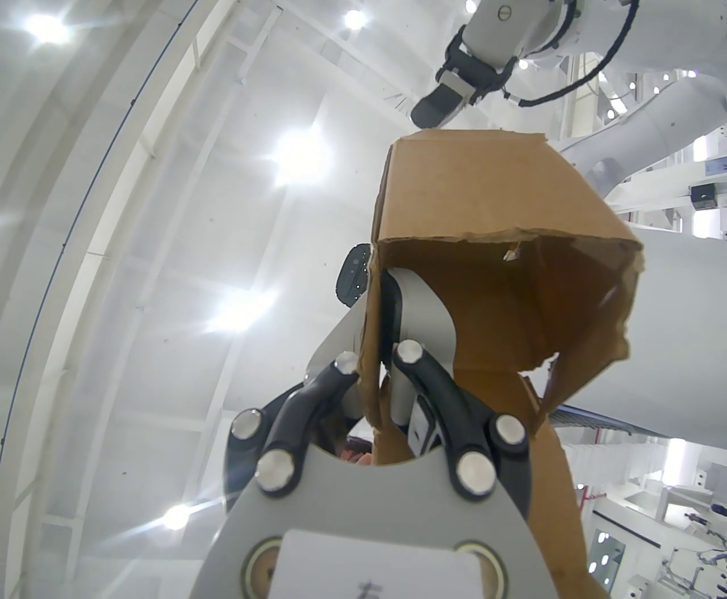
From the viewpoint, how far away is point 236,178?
370.0cm

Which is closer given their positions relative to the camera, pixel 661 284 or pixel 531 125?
pixel 661 284

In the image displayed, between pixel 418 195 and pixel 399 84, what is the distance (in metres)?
4.89

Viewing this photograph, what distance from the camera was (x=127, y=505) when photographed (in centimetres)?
360.1

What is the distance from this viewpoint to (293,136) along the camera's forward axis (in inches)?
149.26

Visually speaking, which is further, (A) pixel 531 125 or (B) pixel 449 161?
(A) pixel 531 125

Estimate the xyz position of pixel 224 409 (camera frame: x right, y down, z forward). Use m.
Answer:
(-2.266, 1.812, 4.015)

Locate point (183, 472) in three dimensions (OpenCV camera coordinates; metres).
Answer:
(-2.942, 2.812, 3.944)

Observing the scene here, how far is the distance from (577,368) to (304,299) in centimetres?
411.5

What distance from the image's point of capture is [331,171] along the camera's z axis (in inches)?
155.25

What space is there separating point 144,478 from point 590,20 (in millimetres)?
6000

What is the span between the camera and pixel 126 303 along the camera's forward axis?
11.562 feet

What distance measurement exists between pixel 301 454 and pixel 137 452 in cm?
562.3

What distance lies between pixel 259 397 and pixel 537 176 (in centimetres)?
470.2

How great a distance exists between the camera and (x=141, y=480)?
379.4 cm

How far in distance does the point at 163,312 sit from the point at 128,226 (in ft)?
4.06

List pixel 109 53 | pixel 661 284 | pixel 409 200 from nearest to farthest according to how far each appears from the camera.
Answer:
pixel 409 200 → pixel 661 284 → pixel 109 53

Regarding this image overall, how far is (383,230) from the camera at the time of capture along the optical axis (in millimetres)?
85

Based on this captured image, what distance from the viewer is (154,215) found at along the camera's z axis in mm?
3512

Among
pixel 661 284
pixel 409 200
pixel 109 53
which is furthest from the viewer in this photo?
pixel 109 53

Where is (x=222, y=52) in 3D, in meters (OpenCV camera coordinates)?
(-2.087, -3.258, 3.487)

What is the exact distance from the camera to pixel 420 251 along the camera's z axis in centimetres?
17.3

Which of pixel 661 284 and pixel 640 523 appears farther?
pixel 640 523
